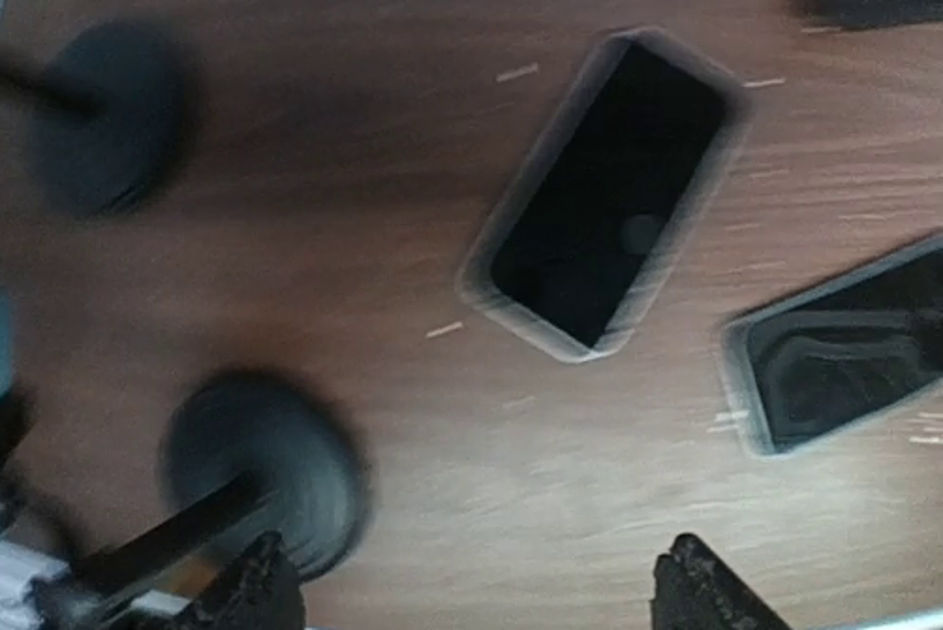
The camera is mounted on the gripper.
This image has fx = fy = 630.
**Question:** Would pulling the black phone at (859, 337) toward the grey phone at (605, 196) mean dragging it to the left in the image?
**Answer:** Yes

**Question:** In standard image coordinates, where y grows downward, which of the grey phone at (605, 196) or the black phone at (859, 337) has the smaller y value?
**Answer:** The grey phone

